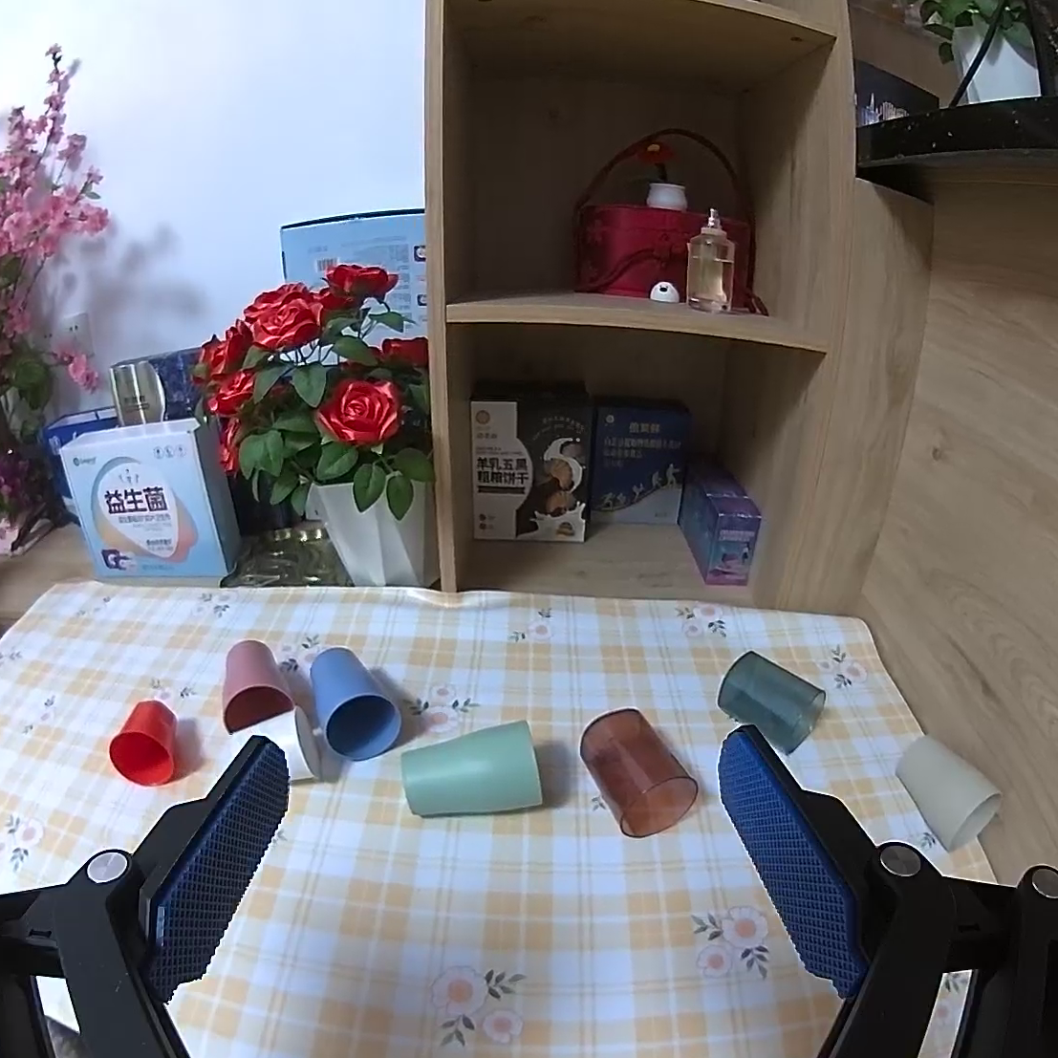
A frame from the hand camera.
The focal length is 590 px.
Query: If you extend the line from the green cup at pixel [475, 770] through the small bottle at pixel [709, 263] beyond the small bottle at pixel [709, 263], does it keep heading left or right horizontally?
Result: Right
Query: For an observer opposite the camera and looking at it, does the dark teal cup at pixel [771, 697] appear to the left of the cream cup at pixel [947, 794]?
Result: No
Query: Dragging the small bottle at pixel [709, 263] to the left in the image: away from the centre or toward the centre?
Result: Toward the centre
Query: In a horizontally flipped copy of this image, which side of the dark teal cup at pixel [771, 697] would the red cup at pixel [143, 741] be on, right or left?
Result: Right
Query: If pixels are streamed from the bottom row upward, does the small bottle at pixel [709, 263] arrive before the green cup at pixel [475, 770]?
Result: No
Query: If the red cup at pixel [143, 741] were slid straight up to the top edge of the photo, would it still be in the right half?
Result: No
